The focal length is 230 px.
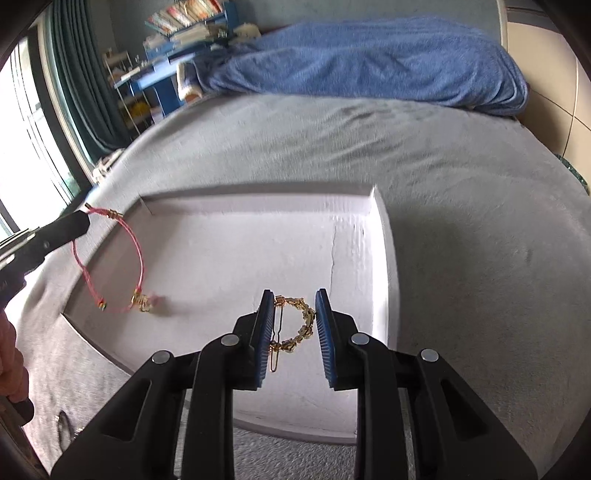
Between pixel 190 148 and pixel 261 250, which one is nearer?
pixel 261 250

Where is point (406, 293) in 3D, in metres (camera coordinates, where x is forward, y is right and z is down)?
(0.155, 0.087, 0.039)

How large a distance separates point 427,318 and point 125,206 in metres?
0.446

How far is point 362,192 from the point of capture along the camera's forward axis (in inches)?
7.54

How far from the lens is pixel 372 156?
0.983 ft

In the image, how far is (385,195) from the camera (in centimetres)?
23.7

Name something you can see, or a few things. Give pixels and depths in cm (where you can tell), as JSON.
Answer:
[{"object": "hairpin clip", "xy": [297, 325]}, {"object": "shallow white box", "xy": [380, 236], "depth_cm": 15.8}, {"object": "pink cord bracelet", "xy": [138, 254]}]

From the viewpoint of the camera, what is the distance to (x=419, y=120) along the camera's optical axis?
1.298 ft

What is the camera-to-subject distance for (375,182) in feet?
0.843

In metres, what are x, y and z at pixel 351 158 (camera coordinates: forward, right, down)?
(0.302, 0.083, -0.120)

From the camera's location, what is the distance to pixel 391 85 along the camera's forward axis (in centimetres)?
55.6

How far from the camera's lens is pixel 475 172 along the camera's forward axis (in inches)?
9.93

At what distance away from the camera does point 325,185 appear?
0.198 m

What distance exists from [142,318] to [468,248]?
313 mm

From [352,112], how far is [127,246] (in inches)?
19.84

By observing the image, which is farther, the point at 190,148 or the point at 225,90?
the point at 225,90

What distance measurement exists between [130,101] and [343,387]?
7.694 feet

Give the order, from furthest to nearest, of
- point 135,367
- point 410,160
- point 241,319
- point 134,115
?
1. point 134,115
2. point 410,160
3. point 135,367
4. point 241,319
